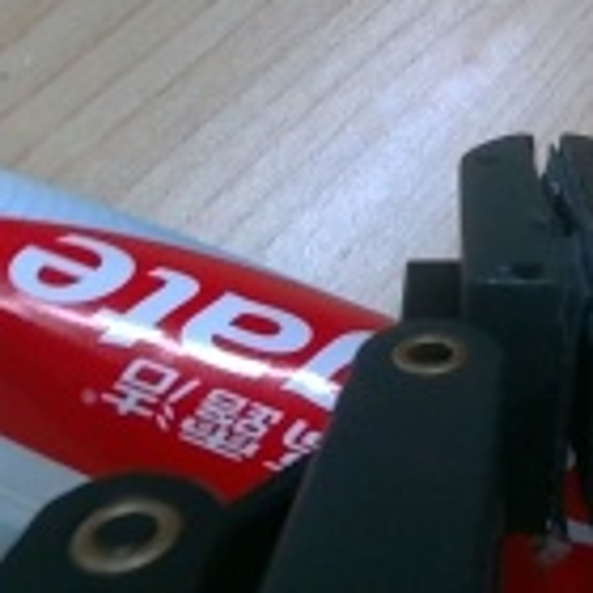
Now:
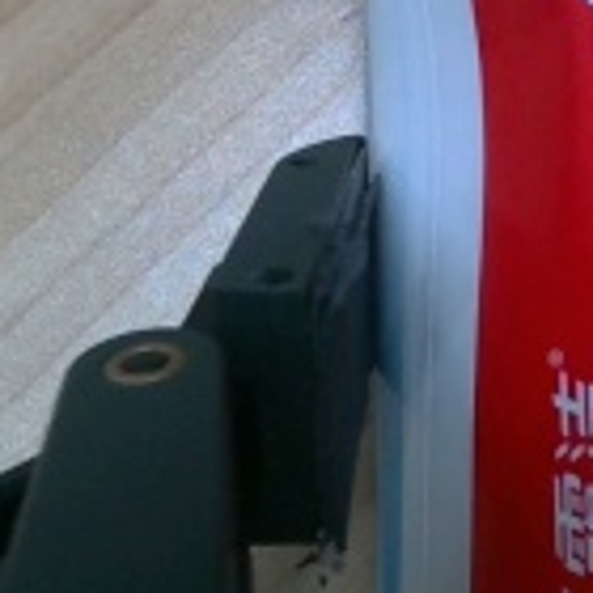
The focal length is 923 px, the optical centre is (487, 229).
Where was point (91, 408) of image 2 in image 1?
on the gripper
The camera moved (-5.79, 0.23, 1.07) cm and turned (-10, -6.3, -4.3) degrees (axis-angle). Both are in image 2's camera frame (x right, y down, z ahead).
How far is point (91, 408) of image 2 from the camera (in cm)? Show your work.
Match in image 1: it moves with the camera, so can't triangulate
Estimated depth ≈ 6.7 cm
